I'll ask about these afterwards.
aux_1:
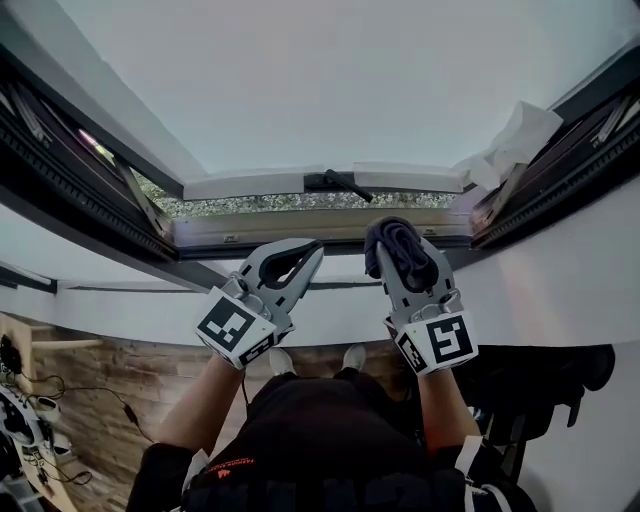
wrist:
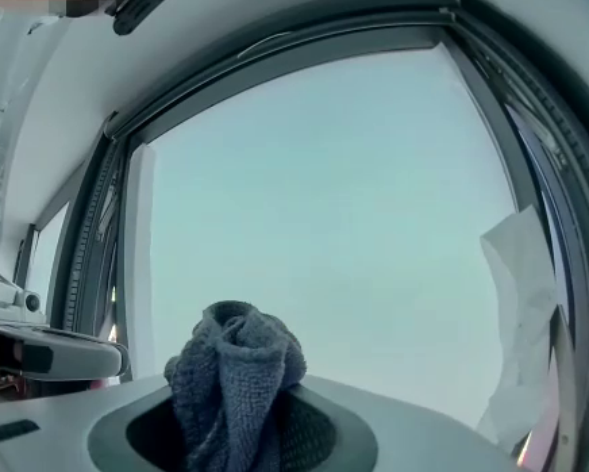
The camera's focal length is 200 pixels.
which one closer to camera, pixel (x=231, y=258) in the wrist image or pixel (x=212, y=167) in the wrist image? Between pixel (x=231, y=258) in the wrist image and pixel (x=212, y=167) in the wrist image, the lens is nearest to pixel (x=231, y=258) in the wrist image.
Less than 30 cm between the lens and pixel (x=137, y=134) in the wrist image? no
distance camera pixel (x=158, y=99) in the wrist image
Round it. The depth of pixel (x=158, y=99) in the wrist image is 36 cm.
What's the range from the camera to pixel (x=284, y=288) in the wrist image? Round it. The estimated depth of pixel (x=284, y=288) in the wrist image from the camera is 31 cm.
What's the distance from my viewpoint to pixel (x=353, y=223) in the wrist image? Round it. The camera sees pixel (x=353, y=223) in the wrist image at a depth of 30 cm.
